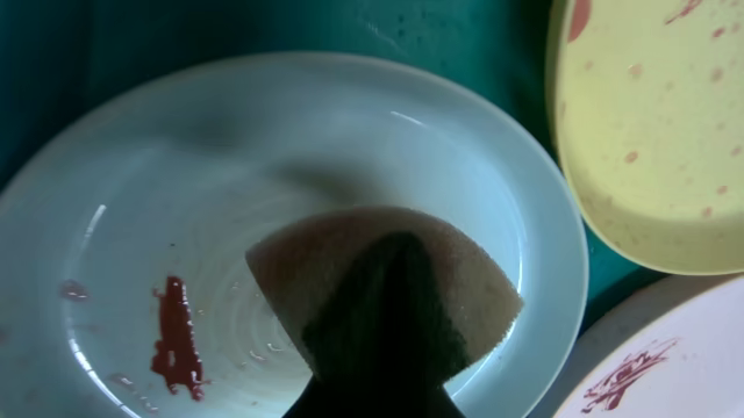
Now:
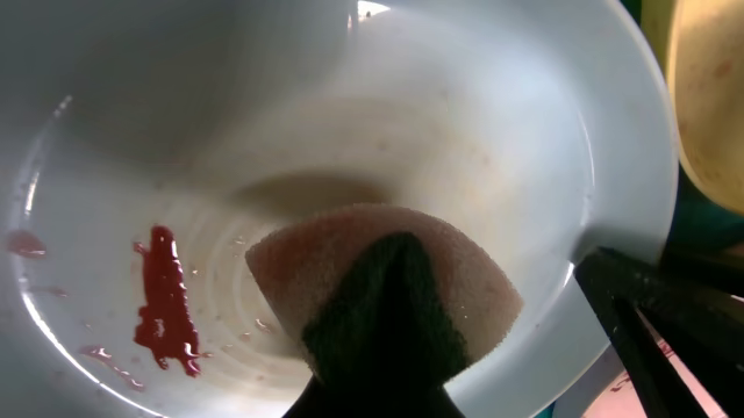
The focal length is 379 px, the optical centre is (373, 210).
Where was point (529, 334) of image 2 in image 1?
[505, 364]
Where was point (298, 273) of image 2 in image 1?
on the gripper
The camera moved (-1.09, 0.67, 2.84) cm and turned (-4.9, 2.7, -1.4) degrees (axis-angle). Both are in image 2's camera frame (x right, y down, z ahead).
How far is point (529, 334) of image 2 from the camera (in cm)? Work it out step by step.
Same point in image 1: (505, 364)
Lens distortion: small
Without the rotation = (505, 364) rotated by (4.9, -2.7, 1.4) degrees = (478, 328)
Parallax in x = 478 − 529 = -51 px
Pixels from centre = 478 − 373 = 105 px
Depth = (focal length × move right − pixels from centre × move ahead) ÷ parallax = (379 × (-1.09) − 105 × 2.84) ÷ (-51) = (-413.11 − 298.2) ÷ (-51) = -711.31 ÷ (-51) = 13.9 cm
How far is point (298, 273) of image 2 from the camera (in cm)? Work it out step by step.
Same point in image 1: it moves with the camera, so can't triangulate
Depth ≈ 7.9 cm
